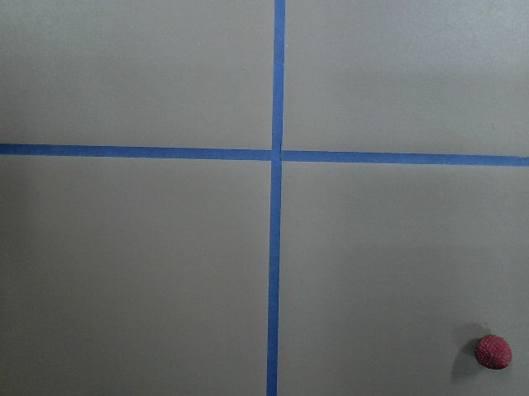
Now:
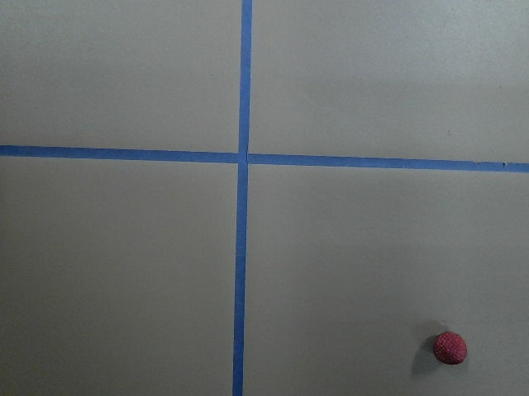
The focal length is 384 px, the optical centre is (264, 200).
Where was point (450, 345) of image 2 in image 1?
[494, 349]
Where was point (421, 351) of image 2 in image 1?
[461, 354]
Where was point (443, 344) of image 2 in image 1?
[486, 348]
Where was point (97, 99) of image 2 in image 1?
[128, 96]
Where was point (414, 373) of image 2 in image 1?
[454, 377]
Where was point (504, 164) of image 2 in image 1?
out of view
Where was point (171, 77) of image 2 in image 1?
[202, 73]
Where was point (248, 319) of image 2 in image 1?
[282, 320]
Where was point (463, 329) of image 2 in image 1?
[506, 332]
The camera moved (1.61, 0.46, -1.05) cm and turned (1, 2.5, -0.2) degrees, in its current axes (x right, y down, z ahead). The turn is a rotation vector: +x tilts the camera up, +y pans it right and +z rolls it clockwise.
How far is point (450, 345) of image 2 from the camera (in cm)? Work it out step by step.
Same point in image 1: (494, 349)
Lens distortion: small
With the camera's turn undone = (494, 349) rotated by (-1, -2.5, 0.2) degrees = (473, 354)
Disparity in x = 473 - 450 = 23 px
Pixels from centre = 473 - 264 = 209 px
Depth = (focal length * move right - pixels from centre * move ahead) / disparity = (384 * 1.61 - 209 * (-1.05)) / 23 = (618.24 - (-219.45)) / 23 = 837.69 / 23 = 36.4 cm
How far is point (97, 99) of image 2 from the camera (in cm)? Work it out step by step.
Same point in image 1: (128, 96)
Lens distortion: small
With the camera's turn undone = (128, 96) rotated by (-1, -2.5, 0.2) degrees = (110, 101)
Disparity in x = 110 - 97 = 13 px
Pixels from centre = 110 - 264 = -154 px
Depth = (focal length * move right - pixels from centre * move ahead) / disparity = (384 * 1.61 - (-154) * (-1.05)) / 13 = (618.24 - 161.7) / 13 = 456.54 / 13 = 35.1 cm
